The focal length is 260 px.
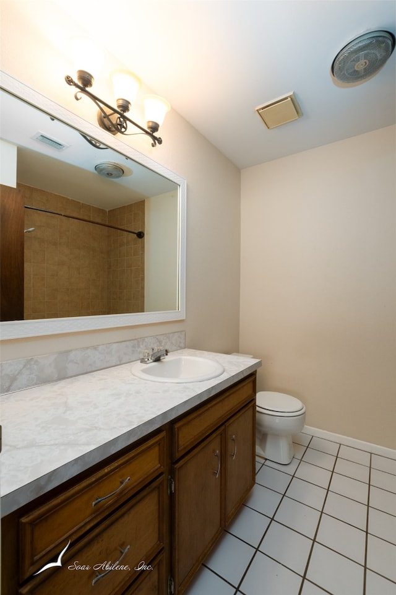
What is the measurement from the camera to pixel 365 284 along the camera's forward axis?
1989 mm

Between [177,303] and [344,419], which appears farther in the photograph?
[344,419]

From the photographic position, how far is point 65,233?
116 centimetres

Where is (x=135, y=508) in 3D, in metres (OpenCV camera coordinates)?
(-0.18, 0.63, 0.76)

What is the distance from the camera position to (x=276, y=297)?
238cm

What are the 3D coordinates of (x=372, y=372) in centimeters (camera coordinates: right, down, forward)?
(134, 57, 197)

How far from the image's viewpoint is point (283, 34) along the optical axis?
4.14ft

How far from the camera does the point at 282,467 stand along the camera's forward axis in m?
1.80

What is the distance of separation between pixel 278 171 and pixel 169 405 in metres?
2.30

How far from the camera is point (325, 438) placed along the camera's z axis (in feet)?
7.04

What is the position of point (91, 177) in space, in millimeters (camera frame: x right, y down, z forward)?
(-525, -594, 1269)

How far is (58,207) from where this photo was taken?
3.69 ft

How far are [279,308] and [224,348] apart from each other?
63 cm

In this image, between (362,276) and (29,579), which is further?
(362,276)

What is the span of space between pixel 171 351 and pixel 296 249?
144 centimetres

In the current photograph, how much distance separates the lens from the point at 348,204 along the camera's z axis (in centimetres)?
206

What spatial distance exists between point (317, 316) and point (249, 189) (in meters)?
1.37

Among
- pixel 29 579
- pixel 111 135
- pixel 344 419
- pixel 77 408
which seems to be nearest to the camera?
pixel 29 579

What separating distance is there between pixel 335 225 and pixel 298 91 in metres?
0.99

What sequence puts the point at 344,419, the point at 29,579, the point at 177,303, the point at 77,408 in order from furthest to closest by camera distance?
the point at 344,419 > the point at 177,303 > the point at 77,408 > the point at 29,579

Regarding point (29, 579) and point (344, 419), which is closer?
point (29, 579)

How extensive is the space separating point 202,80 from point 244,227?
50.1 inches

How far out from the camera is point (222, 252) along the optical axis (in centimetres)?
226
